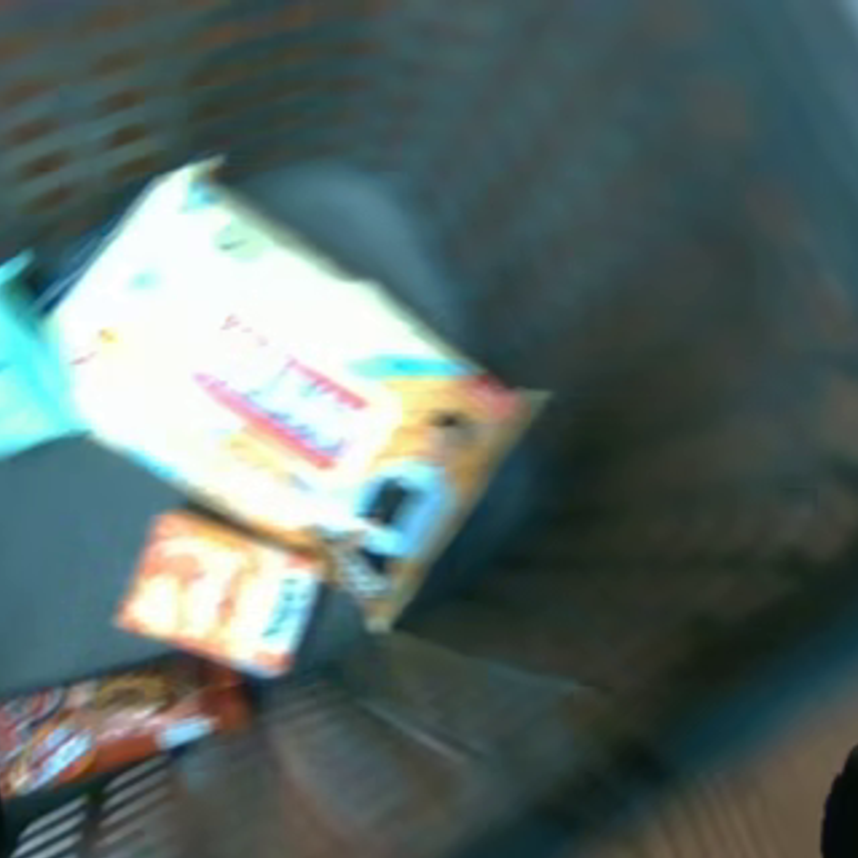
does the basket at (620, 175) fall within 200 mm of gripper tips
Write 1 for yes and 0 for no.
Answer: 0
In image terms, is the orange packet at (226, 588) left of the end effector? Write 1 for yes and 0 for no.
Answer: 1
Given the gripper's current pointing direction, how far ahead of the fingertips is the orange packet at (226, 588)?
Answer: 249 mm ahead.
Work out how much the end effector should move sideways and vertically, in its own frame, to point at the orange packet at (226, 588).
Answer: Move the gripper 79 mm to the left and 135 mm down.
